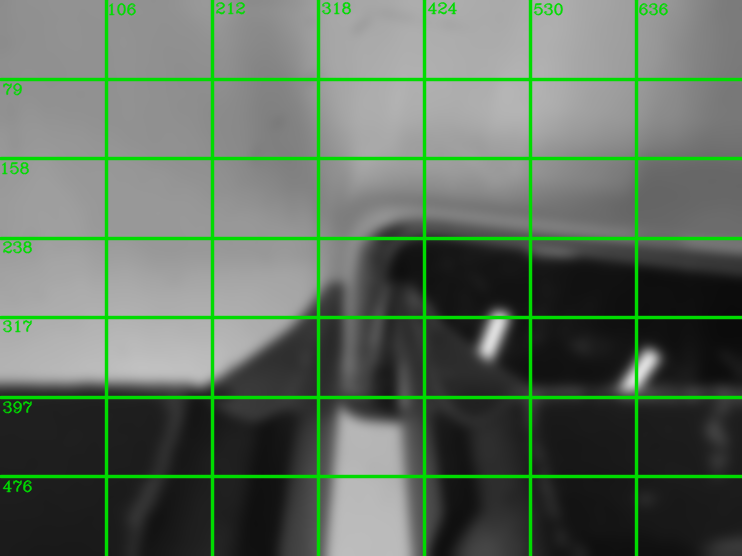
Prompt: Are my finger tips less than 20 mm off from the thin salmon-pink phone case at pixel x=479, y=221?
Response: No.

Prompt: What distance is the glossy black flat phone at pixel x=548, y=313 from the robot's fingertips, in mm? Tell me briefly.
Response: I estimate 59 mm.

